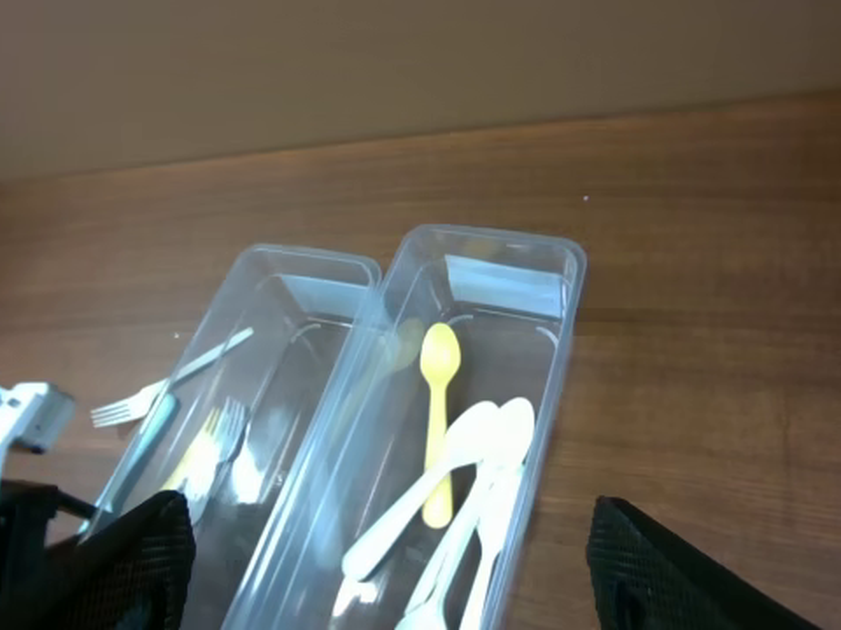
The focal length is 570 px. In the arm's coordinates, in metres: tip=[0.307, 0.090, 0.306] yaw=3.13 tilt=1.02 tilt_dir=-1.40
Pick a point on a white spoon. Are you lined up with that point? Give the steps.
White spoon: pixel (477, 438)
Going straight down, the gripper lands: below the picture
Offset right in the picture ≈ -0.019 m
Offset up in the picture ≈ 0.123 m
Picture right, in the arm's axes = (cos(yaw), sin(yaw)) = (cos(3.13), sin(3.13)) = (-1.000, 0.012)
Picture up, in the arm's axes = (-sin(yaw), cos(yaw)) = (-0.012, -1.000)
Move = offset right · picture right + offset up · picture up = -0.019 · (-1.000, 0.012) + 0.123 · (-0.012, -1.000) = (0.018, -0.123) m
New position = tip + move = (0.307, 0.090) + (0.018, -0.123) = (0.325, -0.033) m
Distance to move = √(0.018² + (-0.123)²) = 0.124 m
Lined up (within 0.02 m)? 0.124 ≥ 0.02, so no
